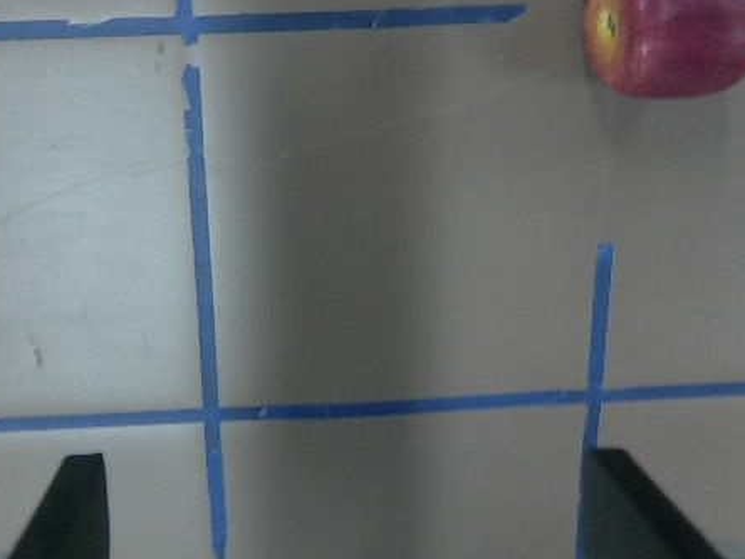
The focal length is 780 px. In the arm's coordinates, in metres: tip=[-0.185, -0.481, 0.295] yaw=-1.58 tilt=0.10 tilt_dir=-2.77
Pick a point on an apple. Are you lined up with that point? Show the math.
Apple: pixel (672, 26)
Where the gripper would land: (285, 184)
Offset right in the image ≈ 0.181 m
Offset up in the image ≈ 0.085 m
Image right, in the arm's axes = (cos(yaw), sin(yaw)) = (cos(-1.58), sin(-1.58)) = (-0.009, -1.000)
Image up, in the arm's axes = (-sin(yaw), cos(yaw)) = (1.000, -0.009)
Move = offset right * image right + offset up * image up = 0.181 * (-0.009, -1.000) + 0.085 * (1.000, -0.009) = (0.083, -0.182) m
Target = tip + move = (-0.185, -0.481) + (0.083, -0.182) = (-0.102, -0.663) m
Distance to move = sqrt(0.083^2 + (-0.182)^2) = 0.200 m
Lined up (within 0.02 m)? 0.200 >= 0.02, so no
